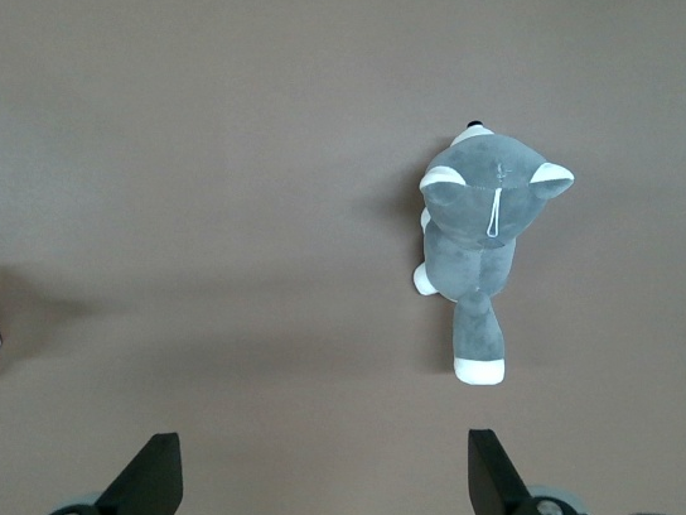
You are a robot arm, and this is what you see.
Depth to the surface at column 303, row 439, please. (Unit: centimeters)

approx. 62.3 cm

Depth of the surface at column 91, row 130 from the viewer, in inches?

approx. 23.2 in

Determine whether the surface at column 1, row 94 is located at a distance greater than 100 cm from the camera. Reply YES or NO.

NO

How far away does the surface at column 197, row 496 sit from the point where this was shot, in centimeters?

approx. 63.2 cm

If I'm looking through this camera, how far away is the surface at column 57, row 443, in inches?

approx. 24.7 in

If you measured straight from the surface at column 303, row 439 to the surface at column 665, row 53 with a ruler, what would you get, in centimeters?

approx. 65.1 cm

